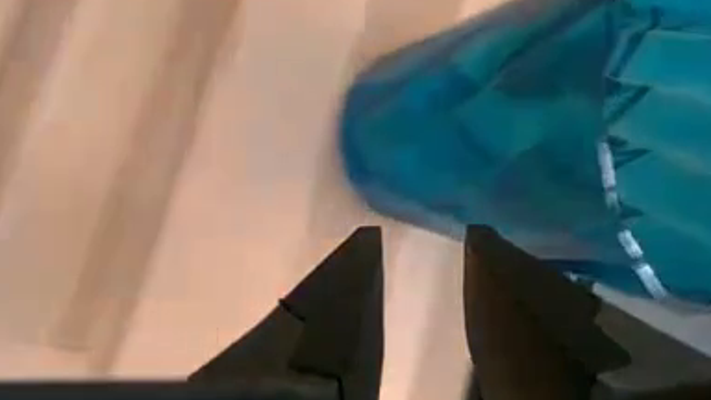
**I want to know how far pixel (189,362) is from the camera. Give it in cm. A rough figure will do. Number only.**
19

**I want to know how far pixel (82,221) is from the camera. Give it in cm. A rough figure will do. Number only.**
17

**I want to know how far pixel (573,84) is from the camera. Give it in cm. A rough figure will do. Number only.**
13

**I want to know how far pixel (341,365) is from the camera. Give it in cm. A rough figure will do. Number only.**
6

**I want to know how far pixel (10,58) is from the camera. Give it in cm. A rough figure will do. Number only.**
16

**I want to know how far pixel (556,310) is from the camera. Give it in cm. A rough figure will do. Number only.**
7

